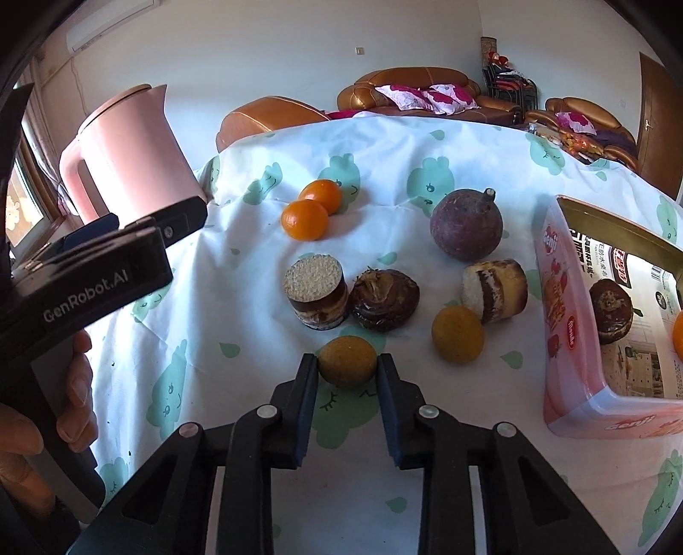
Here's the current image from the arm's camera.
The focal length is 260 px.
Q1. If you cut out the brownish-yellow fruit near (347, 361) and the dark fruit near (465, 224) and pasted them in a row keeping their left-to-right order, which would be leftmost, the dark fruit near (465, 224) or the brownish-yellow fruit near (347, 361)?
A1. the brownish-yellow fruit

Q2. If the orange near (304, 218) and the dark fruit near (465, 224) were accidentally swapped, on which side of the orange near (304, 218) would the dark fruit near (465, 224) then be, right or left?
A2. left

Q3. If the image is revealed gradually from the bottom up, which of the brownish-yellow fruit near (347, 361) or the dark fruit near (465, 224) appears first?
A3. the brownish-yellow fruit

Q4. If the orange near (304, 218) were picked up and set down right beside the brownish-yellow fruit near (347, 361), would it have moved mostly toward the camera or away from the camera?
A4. toward the camera

